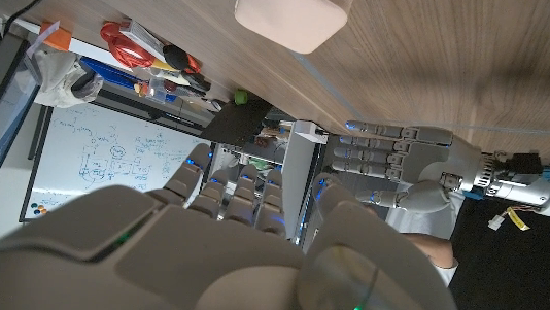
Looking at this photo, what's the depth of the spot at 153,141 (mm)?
1497
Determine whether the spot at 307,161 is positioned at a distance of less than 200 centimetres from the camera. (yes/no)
yes
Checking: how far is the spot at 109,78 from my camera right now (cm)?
120.9
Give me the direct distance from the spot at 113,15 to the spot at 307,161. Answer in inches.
47.3
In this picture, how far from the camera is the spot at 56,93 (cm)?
104.5
